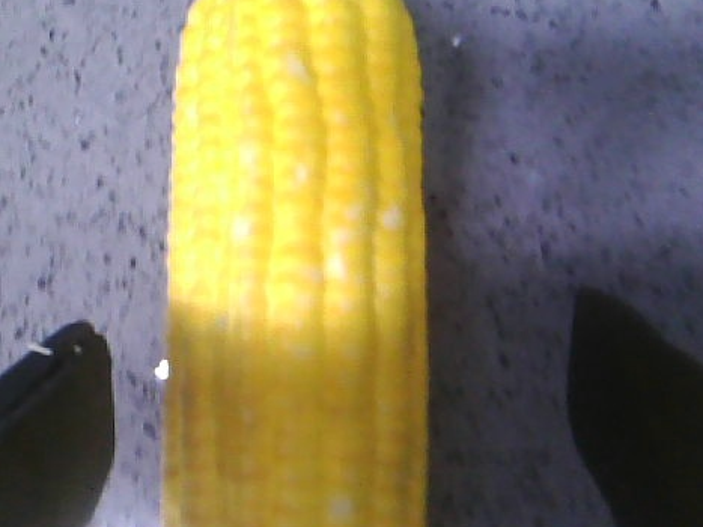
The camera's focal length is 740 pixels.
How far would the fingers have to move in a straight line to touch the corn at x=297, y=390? ~1.2 centimeters.
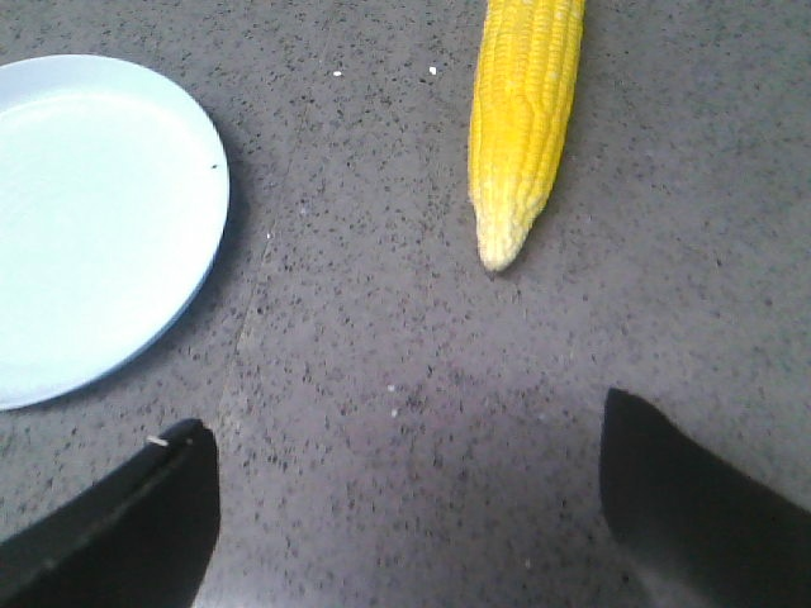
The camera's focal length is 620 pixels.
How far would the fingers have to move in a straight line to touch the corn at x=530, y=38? ~24.6 centimeters.
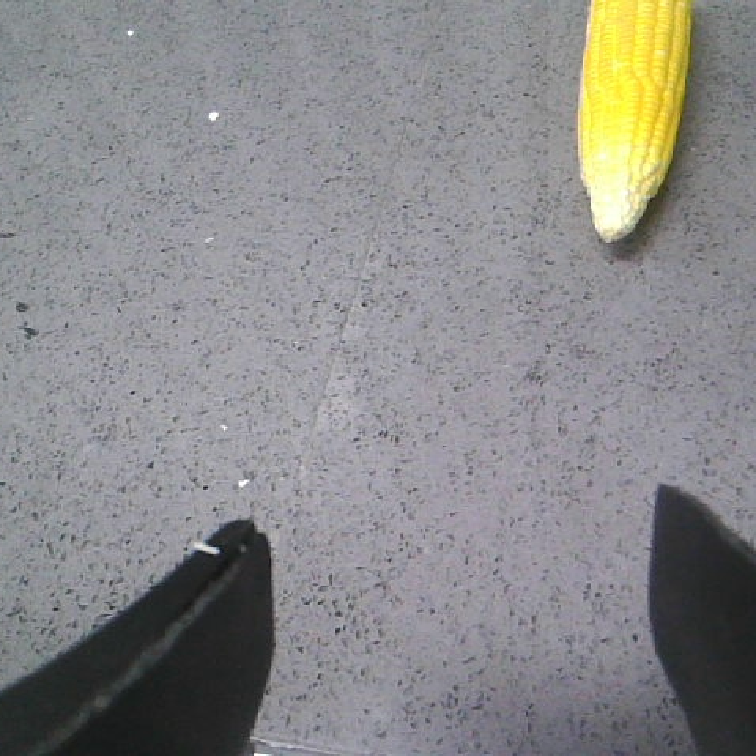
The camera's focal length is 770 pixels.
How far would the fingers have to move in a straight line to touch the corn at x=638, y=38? ~31.3 centimeters.
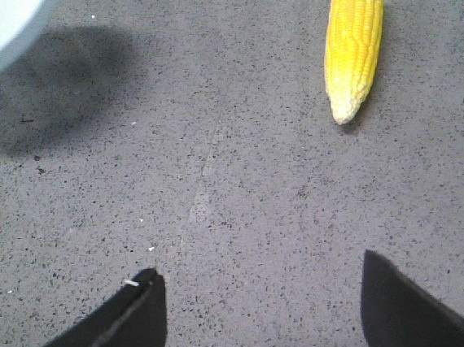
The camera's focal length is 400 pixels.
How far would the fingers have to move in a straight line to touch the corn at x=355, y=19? ~31.3 centimeters.
